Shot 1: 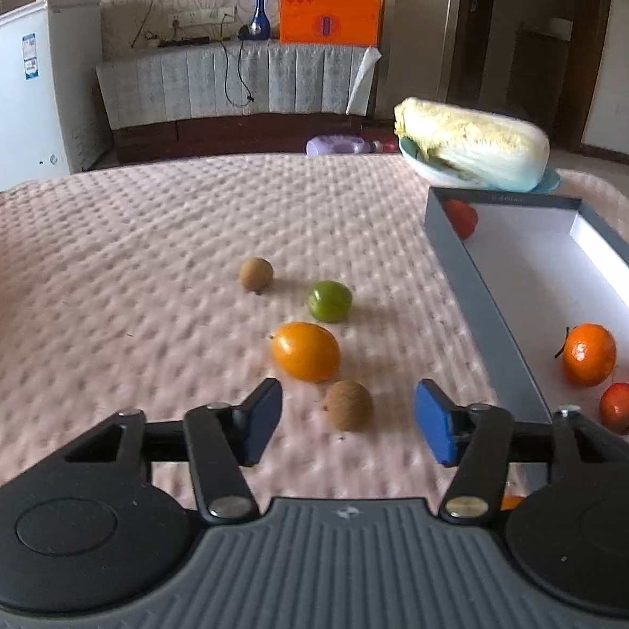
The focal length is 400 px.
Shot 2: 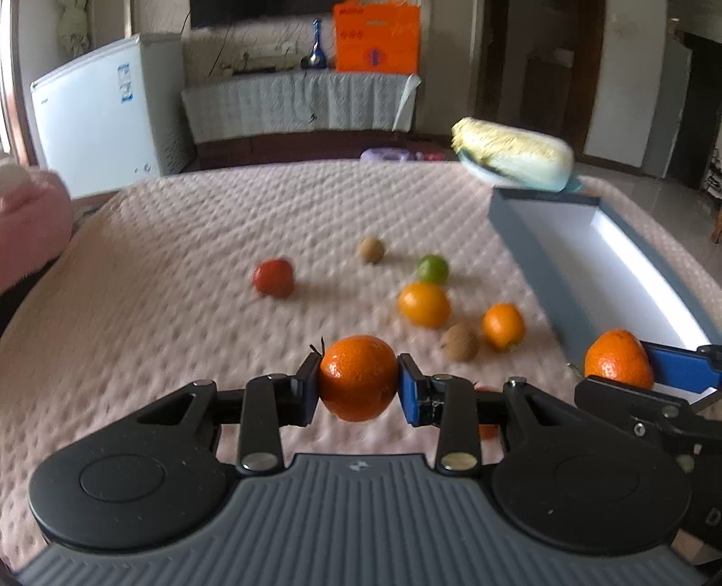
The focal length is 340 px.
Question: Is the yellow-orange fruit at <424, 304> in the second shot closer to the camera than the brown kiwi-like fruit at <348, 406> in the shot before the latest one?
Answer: Nope.

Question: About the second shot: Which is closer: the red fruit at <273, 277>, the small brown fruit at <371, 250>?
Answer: The red fruit.

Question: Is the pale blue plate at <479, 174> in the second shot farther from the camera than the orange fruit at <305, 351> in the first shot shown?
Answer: Yep.

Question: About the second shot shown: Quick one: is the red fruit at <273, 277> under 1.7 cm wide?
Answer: Nope.

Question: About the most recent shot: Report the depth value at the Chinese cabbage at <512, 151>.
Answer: About 43.1 cm.

